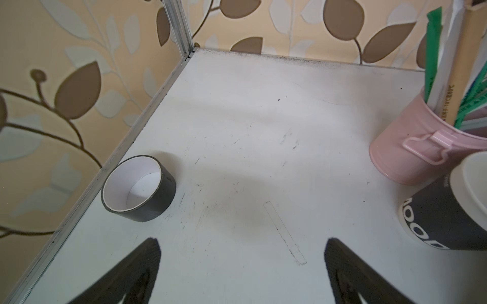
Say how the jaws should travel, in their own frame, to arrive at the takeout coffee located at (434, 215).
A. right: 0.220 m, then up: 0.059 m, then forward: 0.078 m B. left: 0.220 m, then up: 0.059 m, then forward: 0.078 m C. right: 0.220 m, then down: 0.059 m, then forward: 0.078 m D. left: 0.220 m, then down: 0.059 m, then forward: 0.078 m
C
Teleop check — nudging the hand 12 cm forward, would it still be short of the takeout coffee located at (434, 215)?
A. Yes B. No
B
